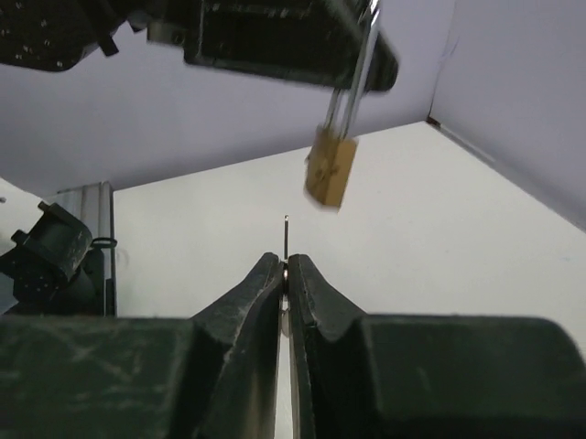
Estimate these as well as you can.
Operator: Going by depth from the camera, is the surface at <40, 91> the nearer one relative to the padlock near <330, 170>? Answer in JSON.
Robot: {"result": false}
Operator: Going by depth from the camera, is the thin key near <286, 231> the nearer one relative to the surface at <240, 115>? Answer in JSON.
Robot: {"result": true}
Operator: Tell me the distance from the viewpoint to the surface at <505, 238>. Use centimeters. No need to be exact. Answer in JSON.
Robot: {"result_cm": 55}
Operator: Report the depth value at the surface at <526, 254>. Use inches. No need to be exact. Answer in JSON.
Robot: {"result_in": 21}
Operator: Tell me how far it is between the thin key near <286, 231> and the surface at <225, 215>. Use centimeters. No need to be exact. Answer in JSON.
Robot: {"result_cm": 12}
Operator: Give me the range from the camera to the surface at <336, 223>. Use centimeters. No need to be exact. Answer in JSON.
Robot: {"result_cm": 59}
